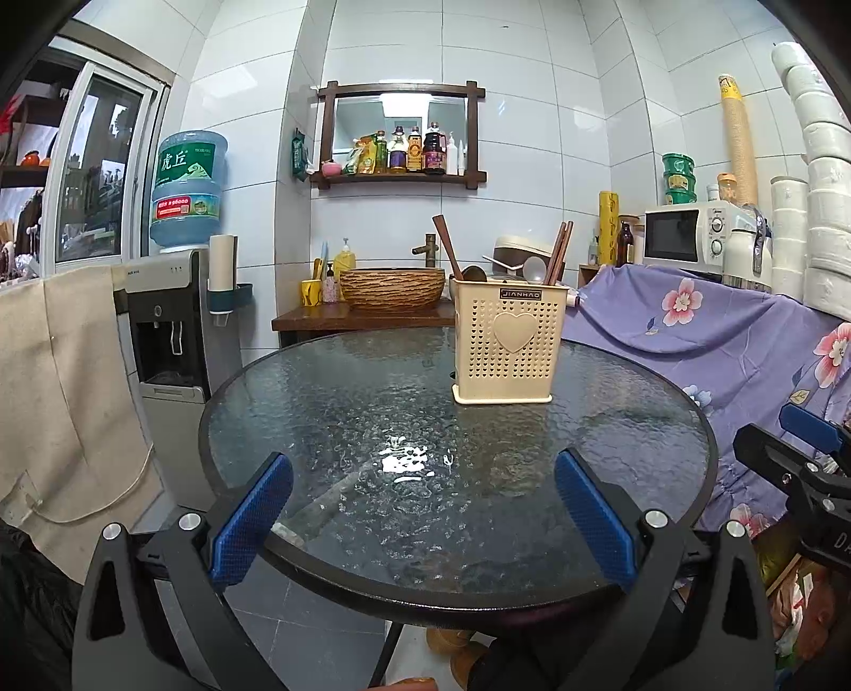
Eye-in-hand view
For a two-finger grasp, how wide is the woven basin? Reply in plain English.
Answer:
Looks like 14.1 cm.
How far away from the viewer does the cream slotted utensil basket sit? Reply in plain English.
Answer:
That's 38.5 cm.
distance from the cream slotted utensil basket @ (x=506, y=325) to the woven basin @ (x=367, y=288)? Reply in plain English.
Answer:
About 73.7 cm.
